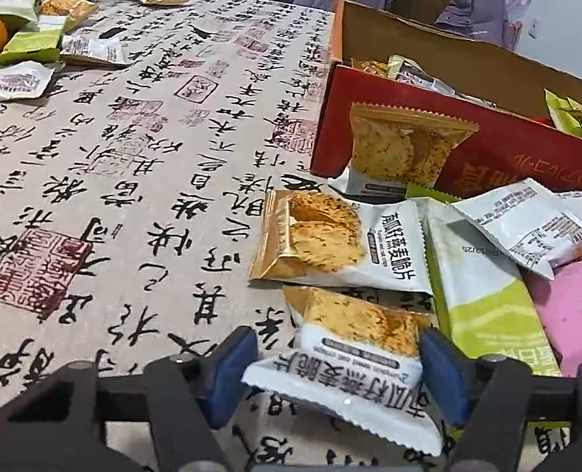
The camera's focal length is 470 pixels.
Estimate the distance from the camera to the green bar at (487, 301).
About 7.2 inches
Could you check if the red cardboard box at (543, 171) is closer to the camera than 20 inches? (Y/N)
Y
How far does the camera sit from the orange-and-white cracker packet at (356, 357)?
About 5.3 inches
